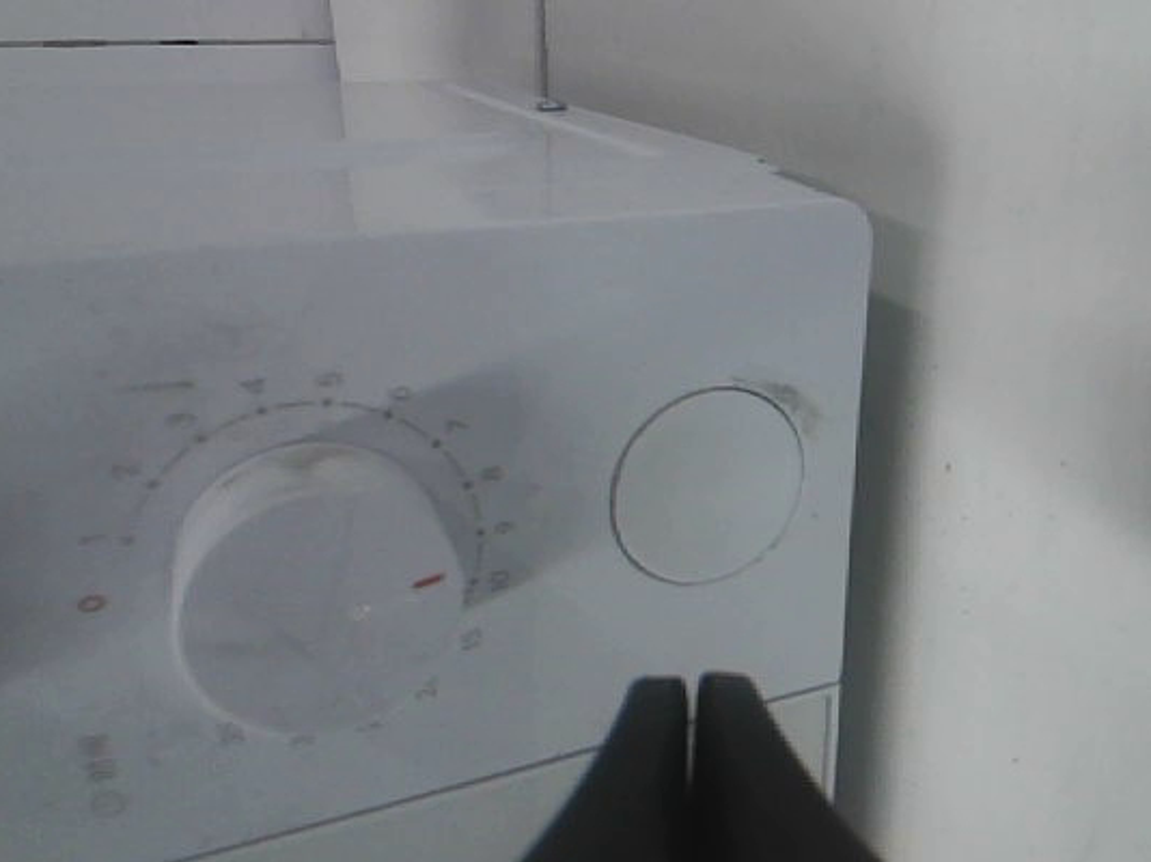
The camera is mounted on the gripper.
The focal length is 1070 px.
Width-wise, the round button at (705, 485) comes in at 3.6cm.
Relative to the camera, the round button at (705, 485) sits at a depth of 18.1cm.
